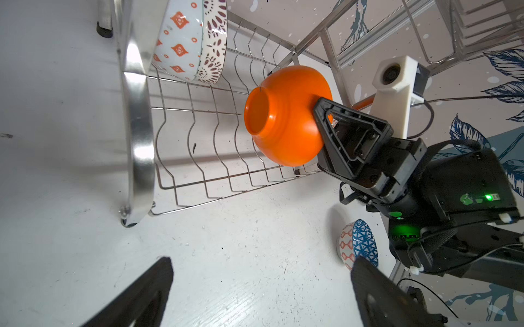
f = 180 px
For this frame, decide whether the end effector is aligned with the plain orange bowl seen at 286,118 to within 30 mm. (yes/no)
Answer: no
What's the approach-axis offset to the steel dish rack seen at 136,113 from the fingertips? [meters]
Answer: That'd be 0.036 m.
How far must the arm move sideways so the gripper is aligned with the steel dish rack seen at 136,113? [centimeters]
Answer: Close to 6.5 cm left.
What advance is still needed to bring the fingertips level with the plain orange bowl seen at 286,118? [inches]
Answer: 4.5 in more.
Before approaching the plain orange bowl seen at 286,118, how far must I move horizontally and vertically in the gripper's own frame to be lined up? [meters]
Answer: Go 0.026 m right and 0.040 m up.
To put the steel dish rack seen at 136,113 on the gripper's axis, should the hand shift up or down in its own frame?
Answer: Shift up.
